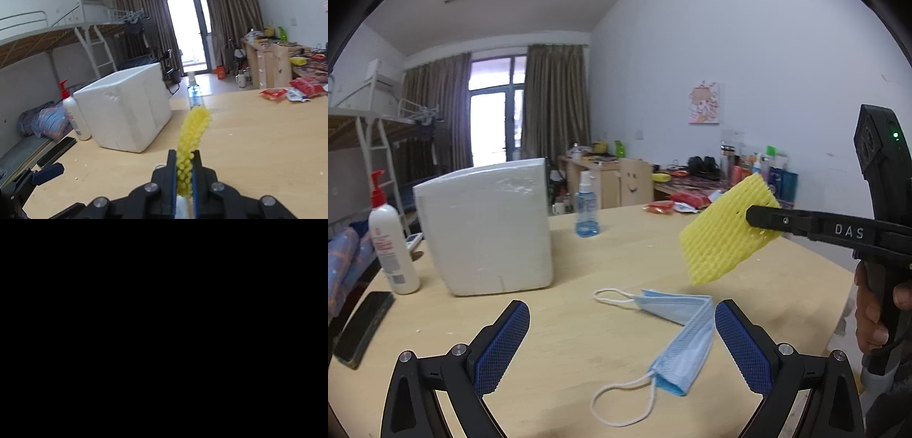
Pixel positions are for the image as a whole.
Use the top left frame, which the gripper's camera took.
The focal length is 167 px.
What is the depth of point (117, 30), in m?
3.028
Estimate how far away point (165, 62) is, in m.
3.311
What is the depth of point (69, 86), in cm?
239.4
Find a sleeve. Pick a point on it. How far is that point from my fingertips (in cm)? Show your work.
Where the fingertips would meet: pixel (184, 157), depth ≈ 12.9 cm
Sleeve: pixel (191, 136), depth ≈ 10.6 cm
Forward = object depth - fingertip depth = 10.6 - 12.9 = -2.3 cm
Right of the fingertips ≈ 0.4 cm
Down from the fingertips ≈ -2.1 cm
Distance = √(forward² + right² + down²) = √((-2.3)² + 0.4² + (-2.1)²) = 3.1 cm
